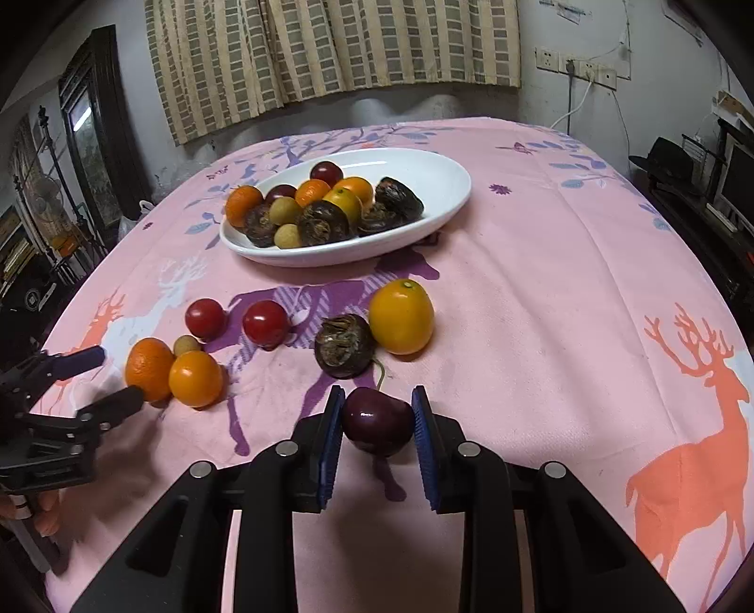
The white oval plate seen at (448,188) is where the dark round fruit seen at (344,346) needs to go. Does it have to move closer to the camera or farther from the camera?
farther
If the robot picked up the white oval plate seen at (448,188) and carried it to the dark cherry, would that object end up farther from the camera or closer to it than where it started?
closer
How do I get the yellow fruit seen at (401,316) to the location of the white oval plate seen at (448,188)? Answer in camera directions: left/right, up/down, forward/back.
5.9 cm right; 13.1 cm up; 12.5 cm forward
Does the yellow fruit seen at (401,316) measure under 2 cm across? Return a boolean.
false
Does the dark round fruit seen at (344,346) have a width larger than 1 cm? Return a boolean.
true
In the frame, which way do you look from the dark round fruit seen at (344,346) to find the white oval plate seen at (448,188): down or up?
up
